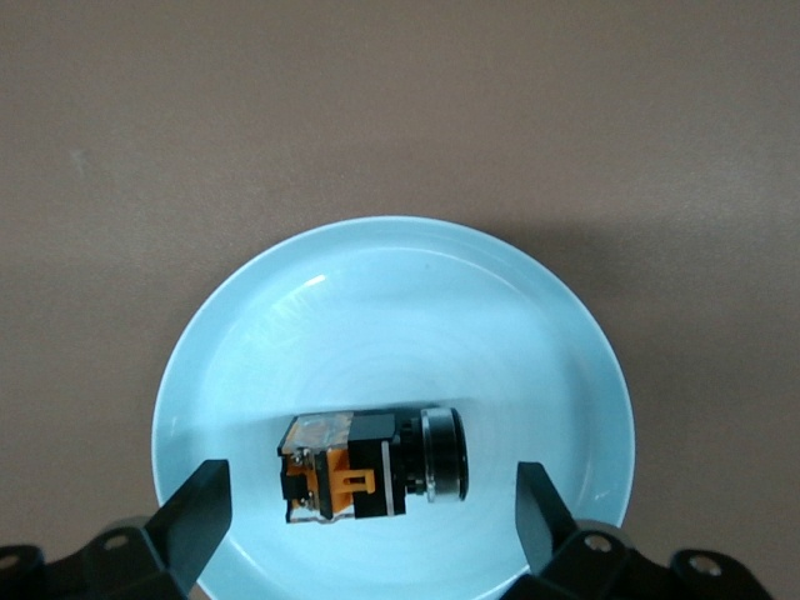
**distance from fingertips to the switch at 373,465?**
0.7 cm

